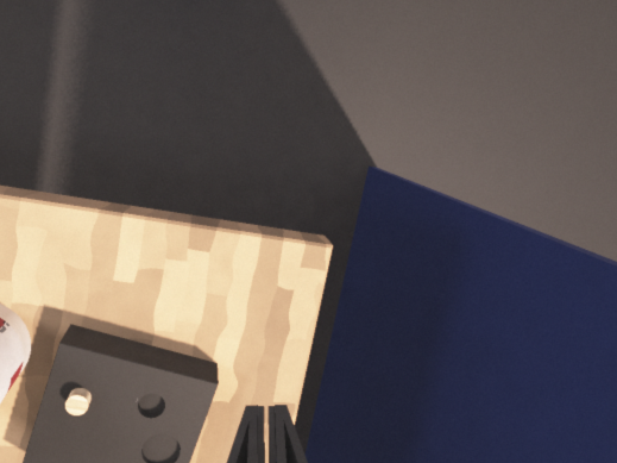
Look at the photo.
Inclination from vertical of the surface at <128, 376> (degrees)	90
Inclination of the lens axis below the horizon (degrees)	71
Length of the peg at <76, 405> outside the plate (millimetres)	9
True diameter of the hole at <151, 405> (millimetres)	18
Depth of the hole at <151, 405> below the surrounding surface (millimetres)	6
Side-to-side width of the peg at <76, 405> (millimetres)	14
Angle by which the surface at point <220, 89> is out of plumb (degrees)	90
